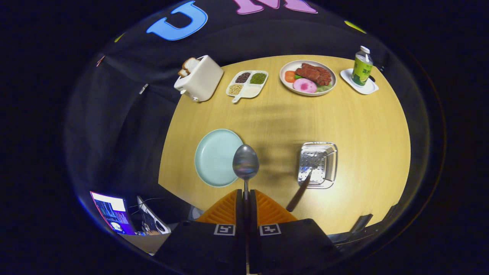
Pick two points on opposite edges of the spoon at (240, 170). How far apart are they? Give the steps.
True size ≈ 2.9 cm
Edges: (232, 167), (254, 175)
Apparent size = sqrt((254 - 232)^2 + (175 - 167)^2) = 23 px
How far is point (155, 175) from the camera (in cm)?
77.3
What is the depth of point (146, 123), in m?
0.729
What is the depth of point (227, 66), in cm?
59.5
